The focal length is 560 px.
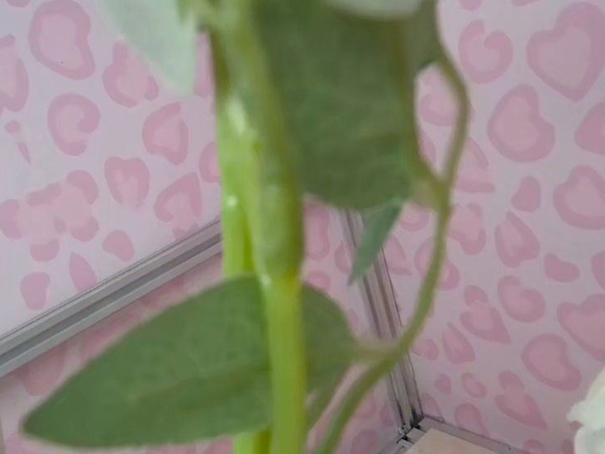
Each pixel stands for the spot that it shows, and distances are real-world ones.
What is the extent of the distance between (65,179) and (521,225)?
50.1 cm

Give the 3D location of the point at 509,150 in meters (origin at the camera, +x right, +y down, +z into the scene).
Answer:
(0.215, -0.071, 0.633)

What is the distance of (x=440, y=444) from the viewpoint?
0.79 m

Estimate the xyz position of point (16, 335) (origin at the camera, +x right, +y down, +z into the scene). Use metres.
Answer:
(-0.286, 0.100, 0.518)

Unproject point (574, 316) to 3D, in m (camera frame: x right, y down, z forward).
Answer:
(0.297, 0.097, 0.639)

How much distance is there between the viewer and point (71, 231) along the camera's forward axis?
0.59 m

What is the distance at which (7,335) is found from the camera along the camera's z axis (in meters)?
0.53

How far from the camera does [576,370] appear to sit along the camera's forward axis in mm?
659

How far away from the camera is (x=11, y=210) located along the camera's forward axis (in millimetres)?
551

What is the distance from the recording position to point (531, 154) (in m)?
0.62

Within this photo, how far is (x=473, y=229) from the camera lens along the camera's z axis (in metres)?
0.70

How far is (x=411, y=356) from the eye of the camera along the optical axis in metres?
0.87

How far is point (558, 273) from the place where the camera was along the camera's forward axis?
636 millimetres

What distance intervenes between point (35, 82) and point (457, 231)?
0.51 metres
